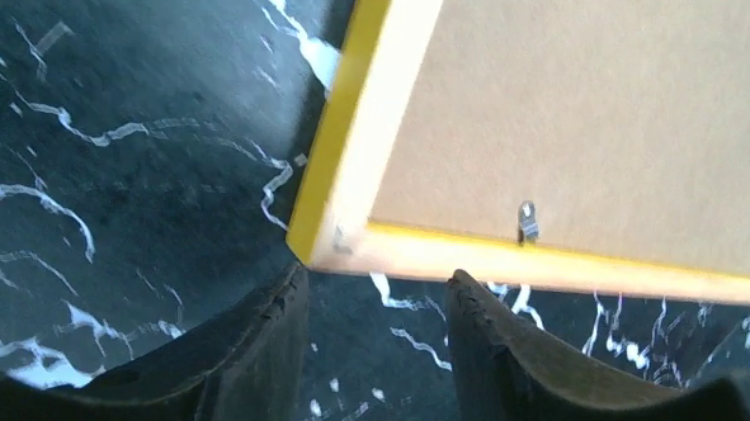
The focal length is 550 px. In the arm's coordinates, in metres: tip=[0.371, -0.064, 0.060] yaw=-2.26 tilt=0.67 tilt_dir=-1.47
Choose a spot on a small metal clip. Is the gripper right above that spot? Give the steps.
Small metal clip: at (526, 214)
Spot straight below the gripper: (340, 243)
Gap right in the image ≈ 0.083 m
Gap up in the image ≈ -0.012 m (as if seen from straight overhead; perspective puts the point's pixel above the landing spot)
Image right, in the arm's axes = (cos(yaw), sin(yaw)) = (cos(-2.26), sin(-2.26)) = (-0.636, -0.772)
Image up, in the arm's axes = (-sin(yaw), cos(yaw)) = (0.772, -0.636)
Move = gap right * image right + gap up * image up = 0.083 * (-0.636, -0.772) + (-0.012) * (0.772, -0.636) = (-0.062, -0.056) m
New position = tip + move = (0.371, -0.064) + (-0.062, -0.056) = (0.309, -0.120) m
Distance to move = sqrt((-0.062)^2 + (-0.056)^2) = 0.084 m
Lined up (within 0.02 m)? 0.084 >= 0.02, so no
